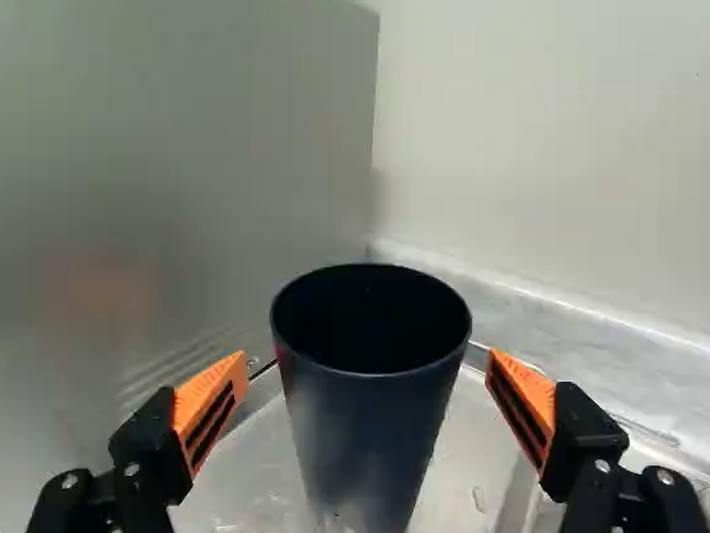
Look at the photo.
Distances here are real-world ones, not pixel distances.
(1) need distance pixel (31, 140) to pixel (342, 300)
Solution: 0.153 meters
(2) Relative to the camera, is pixel (612, 239) farther off than pixel (342, 300)? Return a boolean.
Solution: true
(3) How far back is pixel (283, 280) relative to pixel (31, 140), as seen by the camera?
Solution: 0.141 meters
(4) For pixel (442, 169) and pixel (255, 263), whose distance to the camera is larger?
Solution: pixel (442, 169)
(5) camera to pixel (414, 15) distance pls
Solution: 0.323 meters
(6) how far apart pixel (442, 169) and pixel (255, 263)
Solution: 0.236 meters
